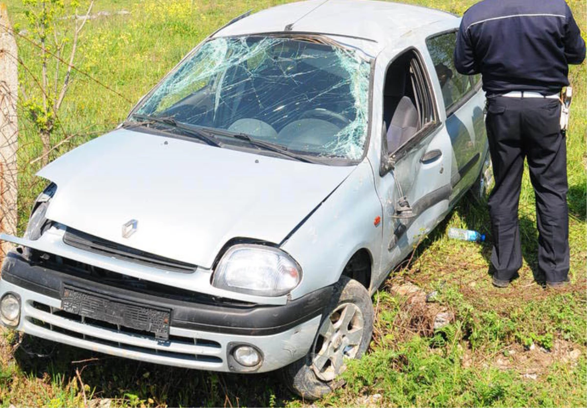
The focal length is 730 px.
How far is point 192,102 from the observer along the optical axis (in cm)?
454

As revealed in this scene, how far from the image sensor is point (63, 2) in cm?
562

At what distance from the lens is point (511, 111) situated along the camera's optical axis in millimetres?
4344

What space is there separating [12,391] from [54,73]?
5916 mm

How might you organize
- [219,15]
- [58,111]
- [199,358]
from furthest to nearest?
[219,15], [58,111], [199,358]

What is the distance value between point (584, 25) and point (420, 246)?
913 centimetres

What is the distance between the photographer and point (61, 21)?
25.2 feet

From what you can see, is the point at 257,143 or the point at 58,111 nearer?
the point at 257,143

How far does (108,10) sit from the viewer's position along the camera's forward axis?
1631 cm

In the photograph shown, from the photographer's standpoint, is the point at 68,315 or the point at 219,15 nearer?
the point at 68,315

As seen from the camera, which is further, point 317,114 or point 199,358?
point 317,114

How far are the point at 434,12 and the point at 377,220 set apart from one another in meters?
2.41

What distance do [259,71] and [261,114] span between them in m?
0.40

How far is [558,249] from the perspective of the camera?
15.0 ft

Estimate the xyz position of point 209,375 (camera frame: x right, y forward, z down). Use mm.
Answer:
(-437, 3781, 895)

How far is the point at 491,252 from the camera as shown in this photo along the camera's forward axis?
5.17 m

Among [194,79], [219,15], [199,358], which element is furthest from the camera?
[219,15]

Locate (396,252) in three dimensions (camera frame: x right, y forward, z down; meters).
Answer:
(0.62, 4.34, 0.29)

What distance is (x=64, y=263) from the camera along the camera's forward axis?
11.5 ft

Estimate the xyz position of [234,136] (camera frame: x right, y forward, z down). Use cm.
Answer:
(-33, 409, -38)

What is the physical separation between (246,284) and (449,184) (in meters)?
2.21

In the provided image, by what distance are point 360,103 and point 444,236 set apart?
1.72m

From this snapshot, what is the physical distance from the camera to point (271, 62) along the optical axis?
4.56 metres
